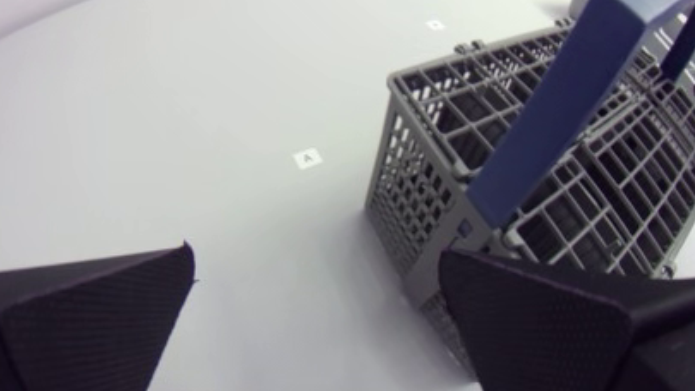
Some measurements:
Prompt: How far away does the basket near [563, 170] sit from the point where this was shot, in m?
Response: 0.152 meters.

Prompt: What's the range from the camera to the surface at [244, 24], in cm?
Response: 36.9 centimeters.

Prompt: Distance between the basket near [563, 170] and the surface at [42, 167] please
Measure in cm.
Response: 36.9 centimeters.

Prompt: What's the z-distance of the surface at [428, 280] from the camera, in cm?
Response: 20.6 centimeters.

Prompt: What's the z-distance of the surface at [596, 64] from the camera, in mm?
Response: 81 millimeters.

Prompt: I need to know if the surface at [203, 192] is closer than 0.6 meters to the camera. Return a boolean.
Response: True

